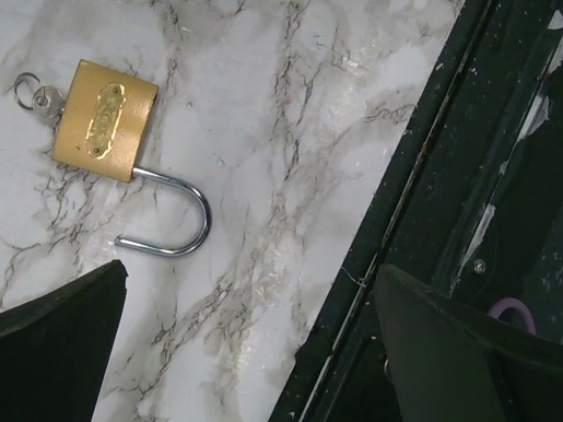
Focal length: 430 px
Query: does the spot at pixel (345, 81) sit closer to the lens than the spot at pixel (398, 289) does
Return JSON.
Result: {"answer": false}
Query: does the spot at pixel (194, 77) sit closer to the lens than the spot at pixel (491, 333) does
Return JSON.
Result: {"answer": false}
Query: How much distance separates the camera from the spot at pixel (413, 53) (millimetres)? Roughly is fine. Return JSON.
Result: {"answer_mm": 325}
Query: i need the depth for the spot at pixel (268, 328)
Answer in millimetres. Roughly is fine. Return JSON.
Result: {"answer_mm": 315}
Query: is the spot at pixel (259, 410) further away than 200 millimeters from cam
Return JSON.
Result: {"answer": true}
